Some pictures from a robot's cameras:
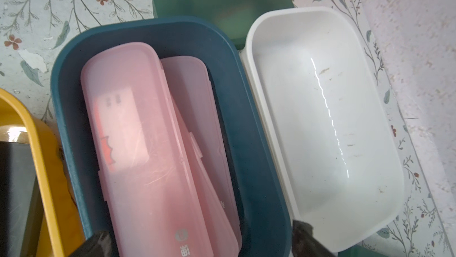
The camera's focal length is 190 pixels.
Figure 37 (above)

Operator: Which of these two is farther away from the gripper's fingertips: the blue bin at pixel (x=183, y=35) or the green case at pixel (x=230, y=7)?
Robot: The green case.
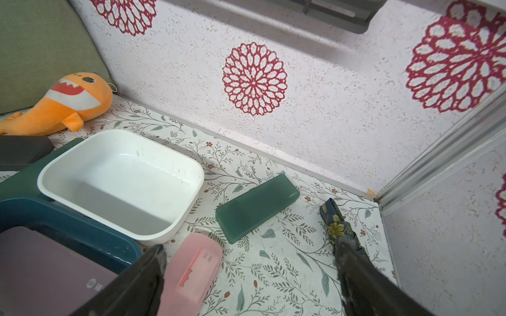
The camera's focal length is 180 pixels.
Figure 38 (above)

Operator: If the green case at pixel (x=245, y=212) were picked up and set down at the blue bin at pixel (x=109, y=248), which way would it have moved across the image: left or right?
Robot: Left.
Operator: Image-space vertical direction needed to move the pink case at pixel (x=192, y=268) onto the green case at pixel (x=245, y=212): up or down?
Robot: Up.
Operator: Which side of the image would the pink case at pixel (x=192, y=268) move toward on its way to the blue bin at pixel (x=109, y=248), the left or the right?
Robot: Left.
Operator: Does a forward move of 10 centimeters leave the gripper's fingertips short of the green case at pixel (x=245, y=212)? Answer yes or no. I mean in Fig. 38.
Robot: Yes.
